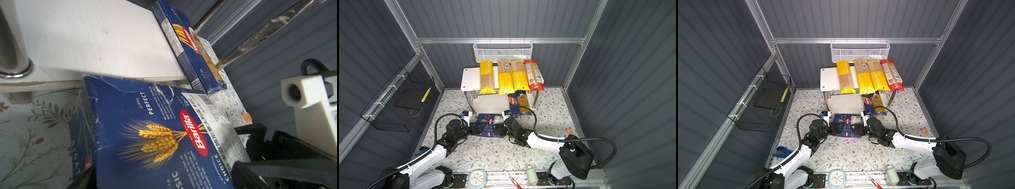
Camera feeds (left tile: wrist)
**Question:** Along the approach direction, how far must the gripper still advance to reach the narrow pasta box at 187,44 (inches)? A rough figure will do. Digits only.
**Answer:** 11

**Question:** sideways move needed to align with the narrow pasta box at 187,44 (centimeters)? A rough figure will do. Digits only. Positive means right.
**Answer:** 5

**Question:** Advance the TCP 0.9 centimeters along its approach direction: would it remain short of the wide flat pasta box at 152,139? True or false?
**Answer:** true

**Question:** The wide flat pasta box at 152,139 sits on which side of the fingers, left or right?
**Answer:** left

